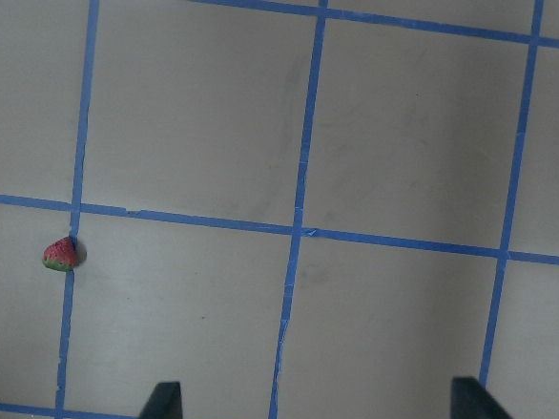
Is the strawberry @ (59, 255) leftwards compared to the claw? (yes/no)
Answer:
yes
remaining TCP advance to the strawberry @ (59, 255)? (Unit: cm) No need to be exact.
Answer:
Estimated 30 cm.
